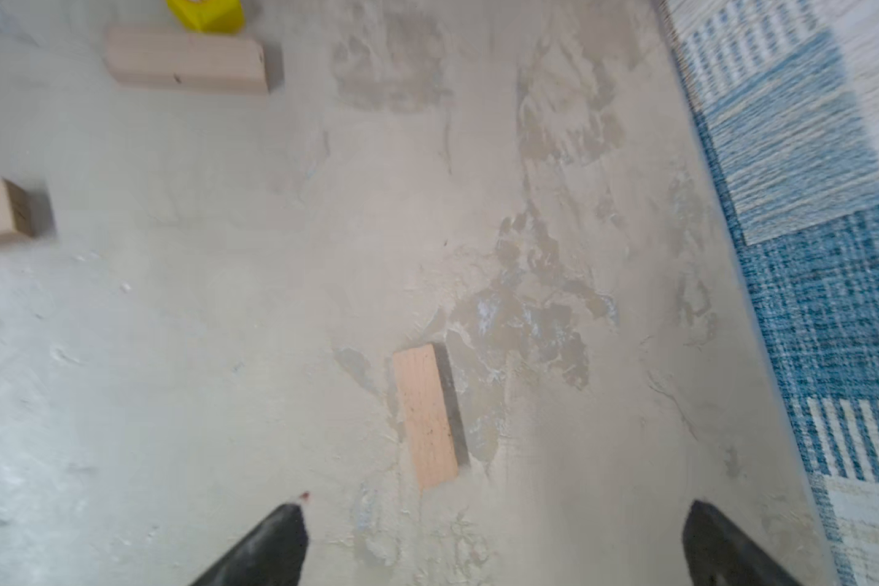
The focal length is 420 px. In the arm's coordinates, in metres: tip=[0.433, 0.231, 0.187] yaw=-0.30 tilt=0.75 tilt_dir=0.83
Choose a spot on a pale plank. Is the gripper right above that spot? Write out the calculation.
Pale plank: pixel (426, 414)
Where the gripper would land: (385, 442)
Offset right in the picture: about 0.021 m
Offset up in the picture: about 0.016 m
Picture right, in the arm's axes = (cos(yaw), sin(yaw)) = (cos(-0.30), sin(-0.30)) = (0.955, -0.296)
Picture up, in the arm's axes = (-sin(yaw), cos(yaw)) = (0.296, 0.955)
Move = offset right * picture right + offset up * picture up = 0.021 * (0.955, -0.296) + 0.016 * (0.296, 0.955) = (0.025, 0.009) m
Goal = tip + move = (0.433, 0.231) + (0.025, 0.009) = (0.458, 0.240) m
Length of the move = sqrt(0.025^2 + 0.009^2) = 0.027 m
Lined up (within 0.02 m)? 0.027 >= 0.02, so no
